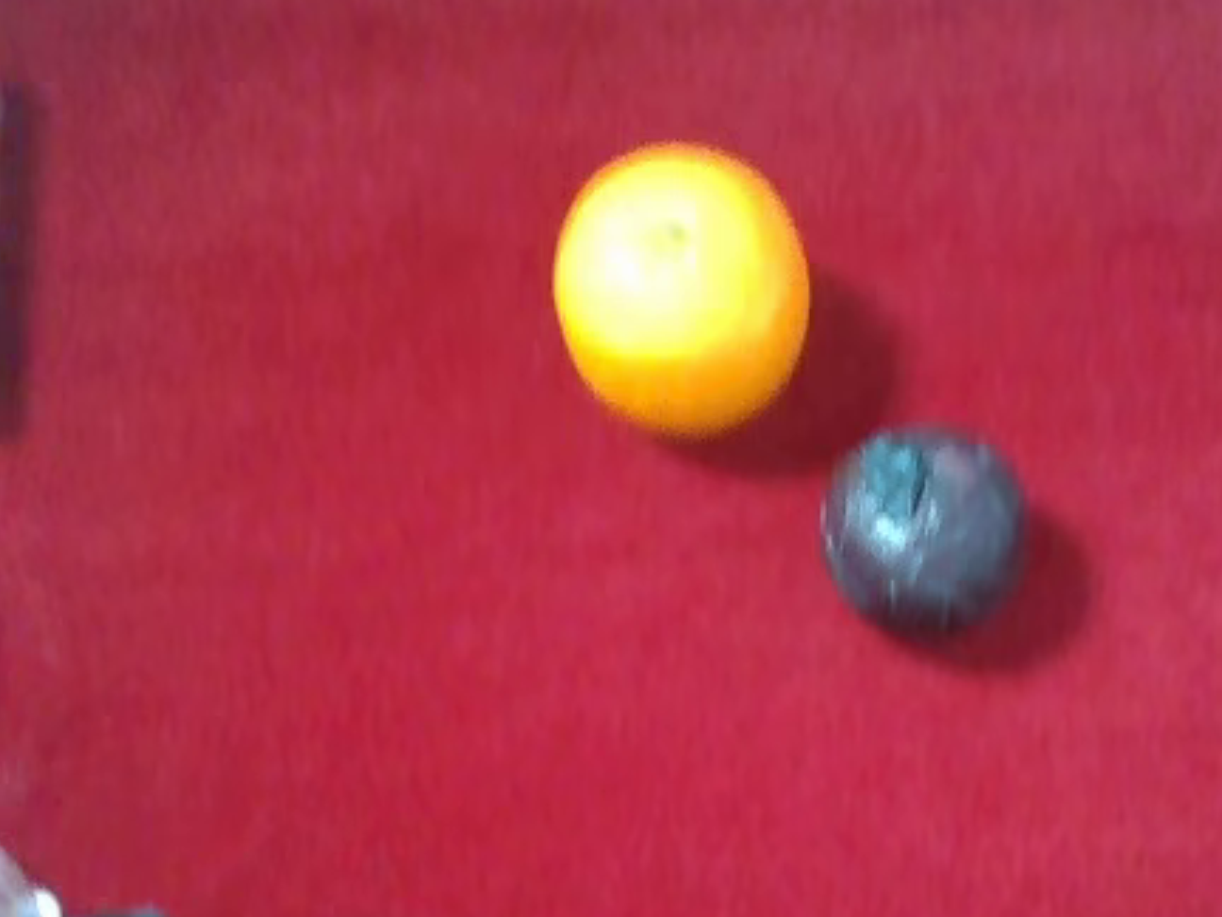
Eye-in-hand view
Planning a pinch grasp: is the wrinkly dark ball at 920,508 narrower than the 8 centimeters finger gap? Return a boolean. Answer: True
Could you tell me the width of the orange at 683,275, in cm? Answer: 7 centimeters
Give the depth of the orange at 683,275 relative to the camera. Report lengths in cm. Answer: 47 centimeters
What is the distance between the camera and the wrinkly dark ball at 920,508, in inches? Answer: 18 inches
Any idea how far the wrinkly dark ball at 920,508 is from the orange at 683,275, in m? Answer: 0.09 meters
